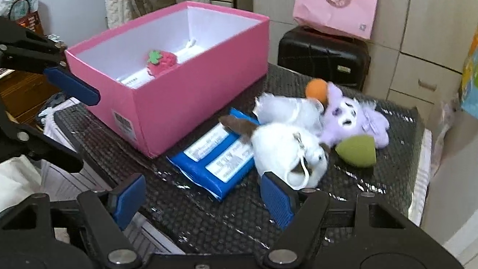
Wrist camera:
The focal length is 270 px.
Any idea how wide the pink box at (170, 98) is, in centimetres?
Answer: I'd say 32.2 cm.
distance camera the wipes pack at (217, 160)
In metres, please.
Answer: About 0.321 m from the camera.
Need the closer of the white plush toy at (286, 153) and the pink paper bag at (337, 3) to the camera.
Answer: The white plush toy sits closer.
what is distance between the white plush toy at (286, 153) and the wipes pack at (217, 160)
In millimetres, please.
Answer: Best guess: 90 mm.
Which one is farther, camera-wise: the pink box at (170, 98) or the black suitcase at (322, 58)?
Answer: Probably the black suitcase.
